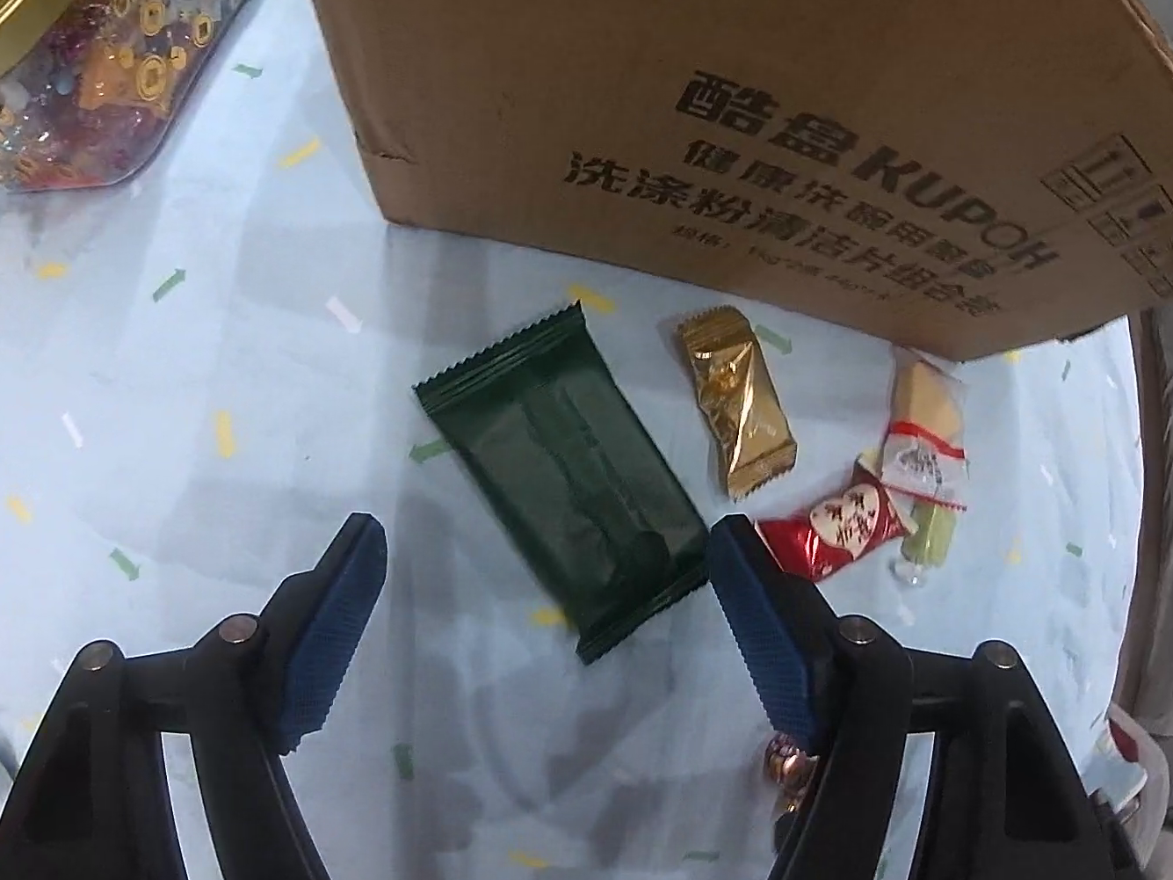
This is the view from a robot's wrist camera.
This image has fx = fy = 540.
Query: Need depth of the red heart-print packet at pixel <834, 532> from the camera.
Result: 14.3 cm
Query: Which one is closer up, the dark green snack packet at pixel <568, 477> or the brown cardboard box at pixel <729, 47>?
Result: the brown cardboard box
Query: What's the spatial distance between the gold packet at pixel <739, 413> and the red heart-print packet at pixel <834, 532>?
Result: 4.8 cm
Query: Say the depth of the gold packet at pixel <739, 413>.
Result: 15.6 cm
